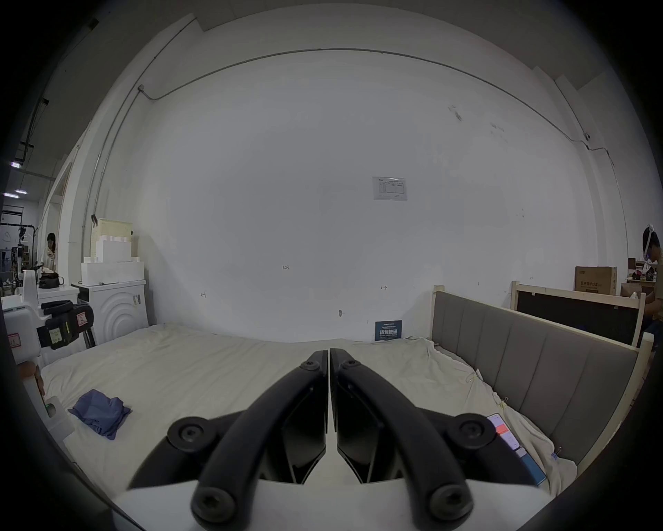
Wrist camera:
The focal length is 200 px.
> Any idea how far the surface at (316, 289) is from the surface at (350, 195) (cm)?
63.1 cm.
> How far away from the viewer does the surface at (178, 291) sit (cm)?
122.5 cm.
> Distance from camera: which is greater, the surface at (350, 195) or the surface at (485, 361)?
The surface at (350, 195).
